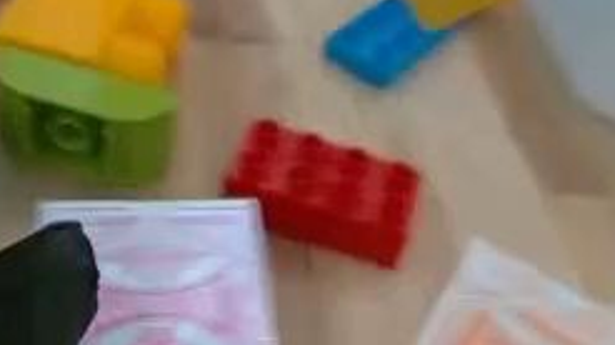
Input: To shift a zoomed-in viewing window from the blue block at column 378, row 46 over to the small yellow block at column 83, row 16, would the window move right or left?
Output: left
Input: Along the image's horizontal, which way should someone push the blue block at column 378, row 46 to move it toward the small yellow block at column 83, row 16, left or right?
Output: left
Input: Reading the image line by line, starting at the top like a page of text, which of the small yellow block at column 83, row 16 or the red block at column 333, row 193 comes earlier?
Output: the small yellow block
